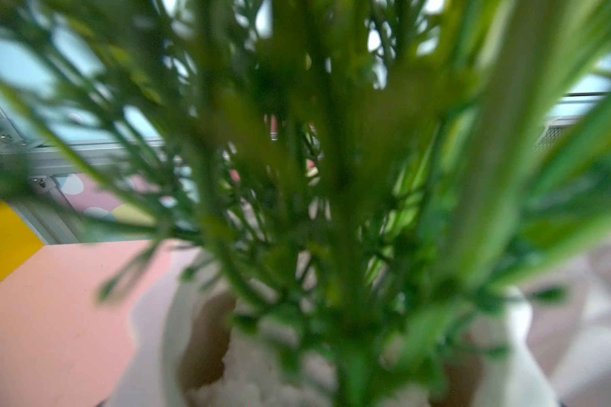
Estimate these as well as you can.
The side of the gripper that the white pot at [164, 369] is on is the left.
